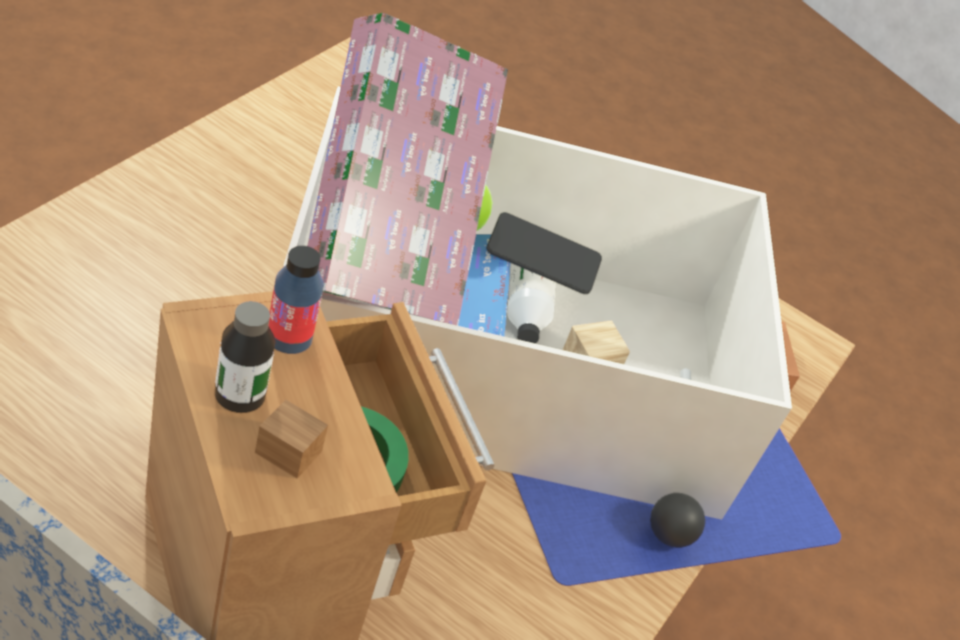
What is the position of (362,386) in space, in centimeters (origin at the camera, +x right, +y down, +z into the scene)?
(-12.4, 7.0, 132.8)

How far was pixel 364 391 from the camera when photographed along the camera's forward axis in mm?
1324

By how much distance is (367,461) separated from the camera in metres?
1.140

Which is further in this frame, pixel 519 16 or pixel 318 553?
pixel 519 16

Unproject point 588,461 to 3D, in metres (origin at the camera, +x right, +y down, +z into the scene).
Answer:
(0.133, 0.173, 1.539)

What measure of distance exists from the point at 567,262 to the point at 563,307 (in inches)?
7.59

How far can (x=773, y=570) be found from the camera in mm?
2392

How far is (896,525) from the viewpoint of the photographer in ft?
8.363

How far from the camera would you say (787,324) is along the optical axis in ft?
6.224

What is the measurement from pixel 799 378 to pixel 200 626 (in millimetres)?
975

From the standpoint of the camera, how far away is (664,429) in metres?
1.487

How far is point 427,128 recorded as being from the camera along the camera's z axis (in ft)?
4.674

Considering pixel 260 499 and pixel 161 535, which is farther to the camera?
pixel 161 535

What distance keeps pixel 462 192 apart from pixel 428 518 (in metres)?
0.433

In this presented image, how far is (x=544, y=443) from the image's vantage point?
1523 millimetres

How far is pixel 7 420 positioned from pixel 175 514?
0.313 metres

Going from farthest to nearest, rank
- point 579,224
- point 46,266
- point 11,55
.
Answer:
point 11,55 > point 579,224 > point 46,266
